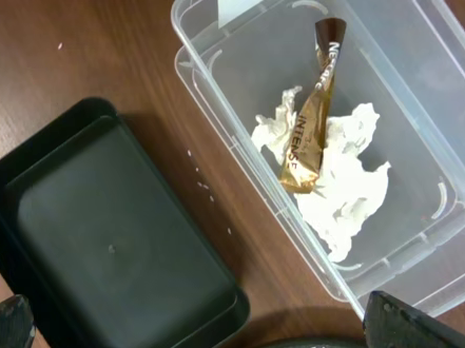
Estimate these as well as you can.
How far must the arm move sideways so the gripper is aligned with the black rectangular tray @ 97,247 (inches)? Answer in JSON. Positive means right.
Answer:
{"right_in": -4.5}
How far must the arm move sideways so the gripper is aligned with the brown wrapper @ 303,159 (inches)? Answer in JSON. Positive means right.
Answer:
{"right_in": 3.9}
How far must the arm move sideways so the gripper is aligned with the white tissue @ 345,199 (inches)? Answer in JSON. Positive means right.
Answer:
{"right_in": 5.6}
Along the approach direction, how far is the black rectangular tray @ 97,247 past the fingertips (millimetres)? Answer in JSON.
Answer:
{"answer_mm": 234}
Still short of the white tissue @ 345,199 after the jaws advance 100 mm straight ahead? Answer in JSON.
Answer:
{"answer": true}
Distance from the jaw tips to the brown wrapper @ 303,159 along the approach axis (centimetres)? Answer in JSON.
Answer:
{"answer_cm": 24.2}
